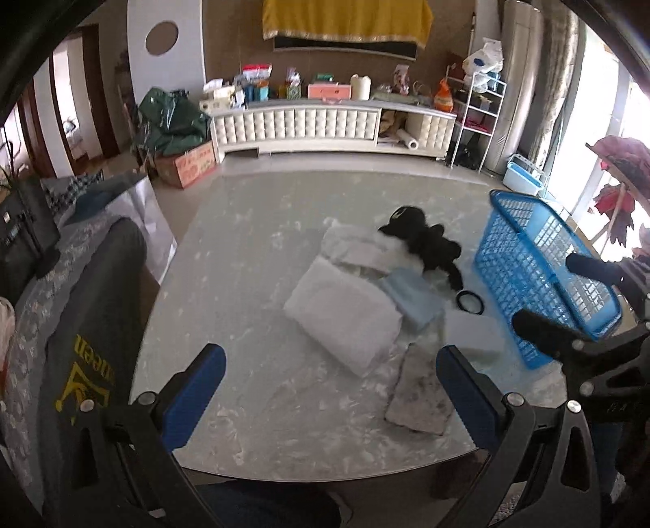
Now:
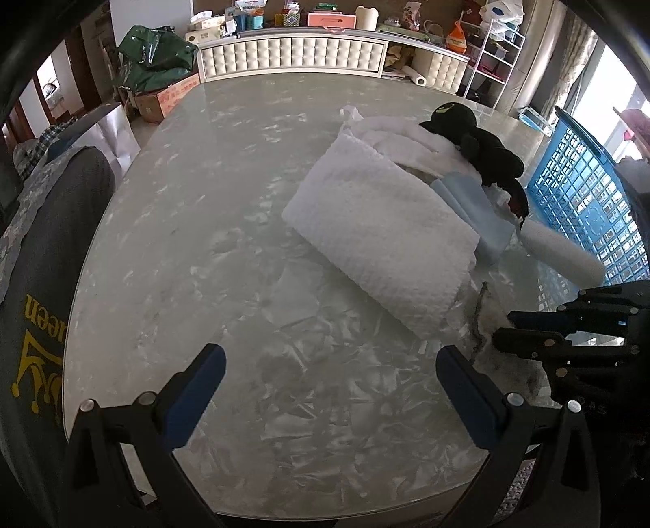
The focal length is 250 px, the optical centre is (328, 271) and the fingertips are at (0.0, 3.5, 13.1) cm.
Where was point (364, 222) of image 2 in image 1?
[329, 313]
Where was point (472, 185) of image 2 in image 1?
[412, 275]
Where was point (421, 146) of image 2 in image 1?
[376, 249]
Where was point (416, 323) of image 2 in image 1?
[356, 369]
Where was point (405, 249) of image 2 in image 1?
[350, 329]
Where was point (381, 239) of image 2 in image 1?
[338, 323]
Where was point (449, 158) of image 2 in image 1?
[397, 256]
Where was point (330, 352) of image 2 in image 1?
[309, 384]
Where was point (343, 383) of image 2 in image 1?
[316, 402]
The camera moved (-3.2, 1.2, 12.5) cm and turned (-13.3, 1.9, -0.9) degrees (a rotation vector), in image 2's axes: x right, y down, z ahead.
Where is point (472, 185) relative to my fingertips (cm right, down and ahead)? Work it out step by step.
Match in image 1: (412, 275)
Lens distortion: too large to triangulate
Estimated depth ≈ 20.2 cm
Right of the camera ≈ 13.9 cm
Down from the camera ≈ -8.4 cm
Offset = (right, down, depth) − fingertips = (13.9, -8.4, 20.2) − (0.0, 3.5, 13.1) = (13.9, -11.9, 7.1) cm
Would the fingertips close on that exact spot? no
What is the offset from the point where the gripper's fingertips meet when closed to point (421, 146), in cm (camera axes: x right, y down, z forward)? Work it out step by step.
Match in image 1: (376, 249)
Lens distortion: too large to triangulate
Estimated depth ≈ 21.6 cm
Right of the camera ≈ 9.3 cm
Down from the camera ≈ -12.6 cm
Offset = (right, down, depth) − fingertips = (9.3, -12.6, 21.6) − (0.0, 3.5, 13.1) = (9.3, -16.1, 8.5) cm
Would the fingertips close on that exact spot? no
